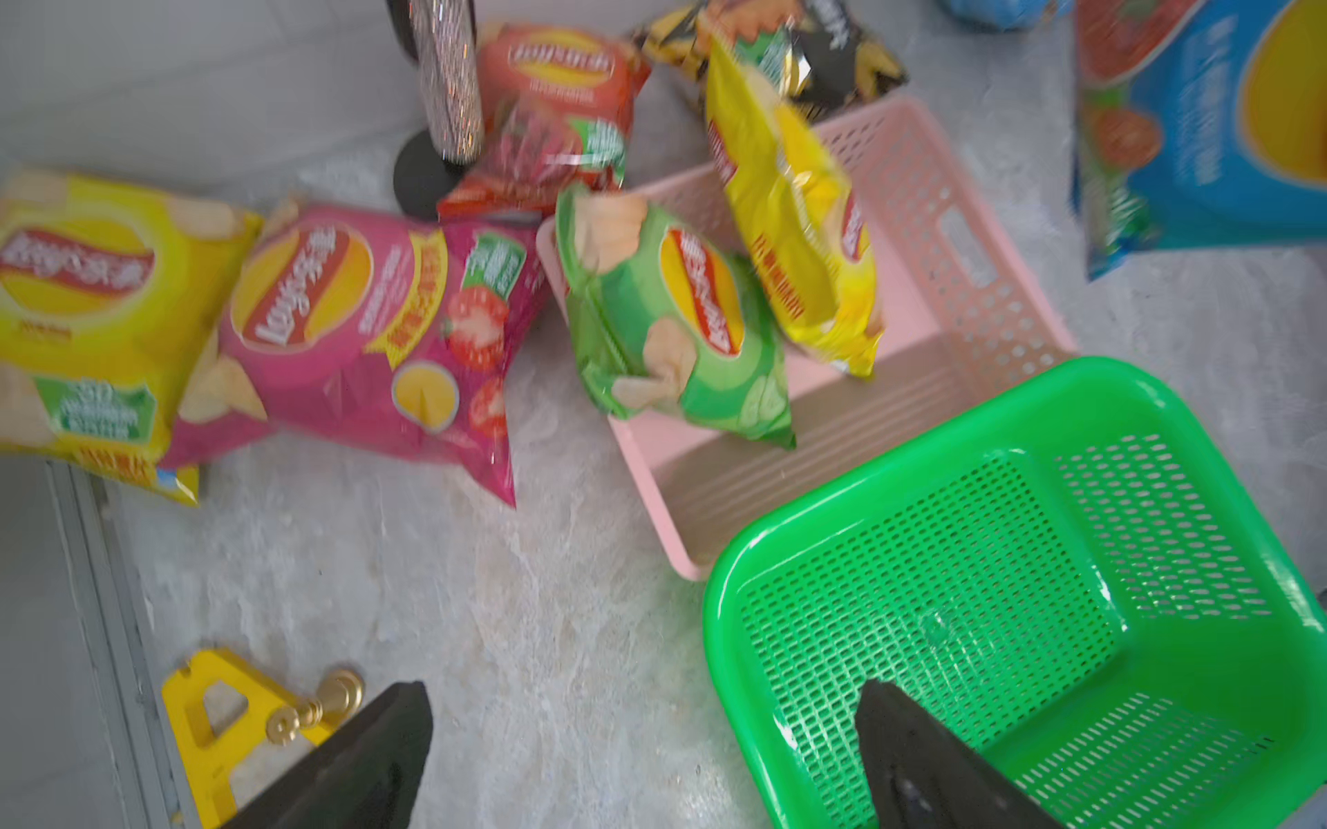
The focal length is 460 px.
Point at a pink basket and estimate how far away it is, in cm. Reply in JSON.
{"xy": [974, 329], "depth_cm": 39.3}
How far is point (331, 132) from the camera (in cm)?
41.3
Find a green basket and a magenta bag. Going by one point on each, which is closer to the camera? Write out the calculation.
Green basket: at (1048, 568), depth: about 37.6 cm
Magenta bag: at (380, 312), depth: about 27.5 cm
Comparison: 27.5 < 37.6
Closer: magenta bag
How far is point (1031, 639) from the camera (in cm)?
36.1
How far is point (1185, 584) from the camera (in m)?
0.334
